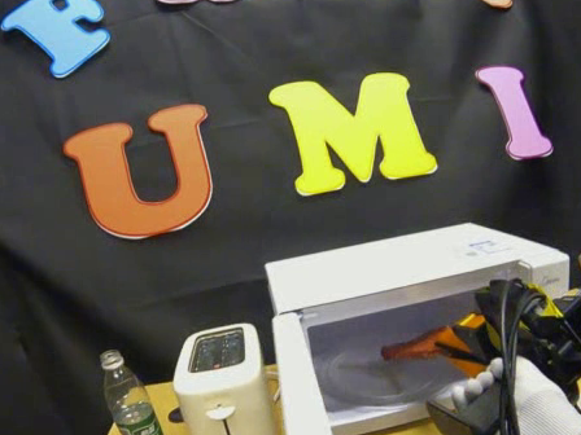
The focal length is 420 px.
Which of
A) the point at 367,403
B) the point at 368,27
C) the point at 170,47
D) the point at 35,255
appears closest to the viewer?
the point at 367,403

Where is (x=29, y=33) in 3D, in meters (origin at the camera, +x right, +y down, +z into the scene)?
(-0.569, -0.551, 0.760)

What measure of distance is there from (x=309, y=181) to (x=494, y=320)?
61.0cm

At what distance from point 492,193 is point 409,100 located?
325 millimetres

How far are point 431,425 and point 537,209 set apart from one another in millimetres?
760

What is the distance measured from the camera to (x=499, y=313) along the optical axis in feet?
1.10

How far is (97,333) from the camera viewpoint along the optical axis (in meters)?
0.79

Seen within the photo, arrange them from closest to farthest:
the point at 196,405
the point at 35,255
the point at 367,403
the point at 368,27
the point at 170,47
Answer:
the point at 196,405 < the point at 367,403 < the point at 35,255 < the point at 170,47 < the point at 368,27

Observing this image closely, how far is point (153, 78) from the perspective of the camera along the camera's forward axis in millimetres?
839

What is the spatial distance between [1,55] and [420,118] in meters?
1.00

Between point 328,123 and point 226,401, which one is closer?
point 226,401

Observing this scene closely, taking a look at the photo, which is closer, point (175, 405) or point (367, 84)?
point (175, 405)

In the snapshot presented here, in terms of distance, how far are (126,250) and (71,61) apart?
520mm

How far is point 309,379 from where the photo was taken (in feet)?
0.96

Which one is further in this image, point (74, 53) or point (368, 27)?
point (368, 27)

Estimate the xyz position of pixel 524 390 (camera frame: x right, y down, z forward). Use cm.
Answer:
(19.7, 14.0, 27.0)

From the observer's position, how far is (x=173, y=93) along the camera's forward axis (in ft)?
2.78

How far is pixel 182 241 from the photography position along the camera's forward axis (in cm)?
84.1

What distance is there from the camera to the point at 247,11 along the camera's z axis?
2.883 ft

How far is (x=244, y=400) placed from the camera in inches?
18.21

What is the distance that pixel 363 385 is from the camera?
57.9cm

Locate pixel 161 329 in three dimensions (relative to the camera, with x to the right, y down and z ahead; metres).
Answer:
(-0.271, 0.266, 0.813)

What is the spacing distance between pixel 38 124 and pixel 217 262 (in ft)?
1.74
